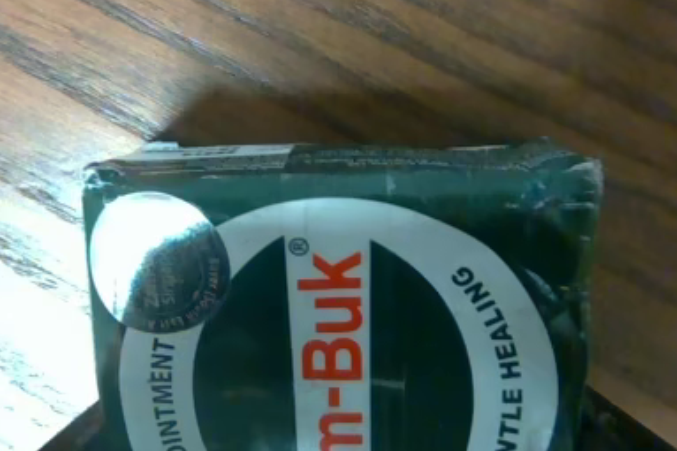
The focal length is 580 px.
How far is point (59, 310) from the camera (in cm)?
9.8
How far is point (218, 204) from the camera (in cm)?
6.5
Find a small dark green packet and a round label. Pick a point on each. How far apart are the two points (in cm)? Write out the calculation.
Small dark green packet: at (338, 294), depth ≈ 6.6 cm
Round label: at (331, 232), depth ≈ 6.5 cm
Difference in the image plane ≈ 0.7 cm
Depth difference = 6.6 − 6.5 = 0.1 cm
Straight-line distance = √(difference in the image plane² + depth difference²) = √(0.7² + 0.1²) = 0.7 cm
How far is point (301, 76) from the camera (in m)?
0.087
